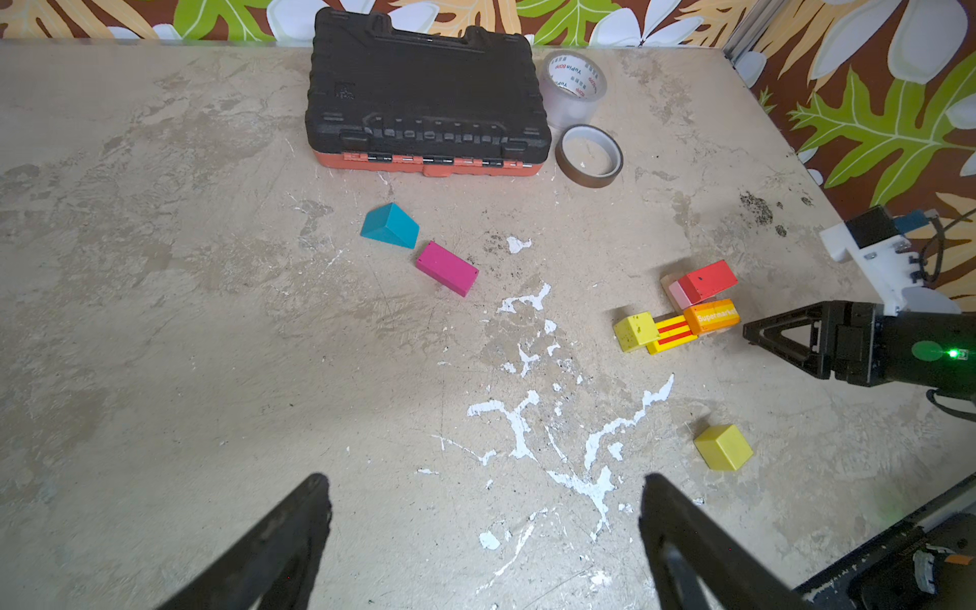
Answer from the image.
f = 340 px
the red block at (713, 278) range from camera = 0.378 meters
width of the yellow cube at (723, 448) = 0.042 meters
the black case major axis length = 0.256 meters
